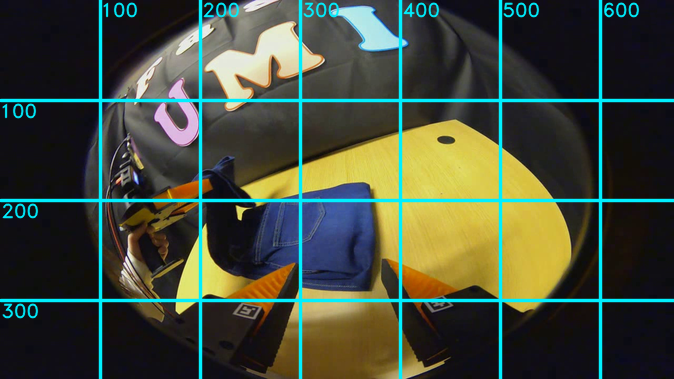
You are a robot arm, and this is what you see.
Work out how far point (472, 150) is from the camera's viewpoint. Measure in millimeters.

347 mm.

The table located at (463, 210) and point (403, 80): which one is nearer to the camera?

The table located at (463, 210).

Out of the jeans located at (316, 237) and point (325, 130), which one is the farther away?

Point (325, 130).

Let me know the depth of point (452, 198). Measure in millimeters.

281 mm.

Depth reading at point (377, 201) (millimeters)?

353 mm.

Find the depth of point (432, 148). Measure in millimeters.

416 mm.

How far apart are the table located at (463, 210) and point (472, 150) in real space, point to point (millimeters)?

243 mm.

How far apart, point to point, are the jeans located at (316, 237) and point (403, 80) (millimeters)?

587 mm.

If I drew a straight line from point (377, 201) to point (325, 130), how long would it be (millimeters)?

348 mm.

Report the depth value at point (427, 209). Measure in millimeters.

290 mm.

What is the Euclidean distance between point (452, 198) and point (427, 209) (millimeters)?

64 mm.

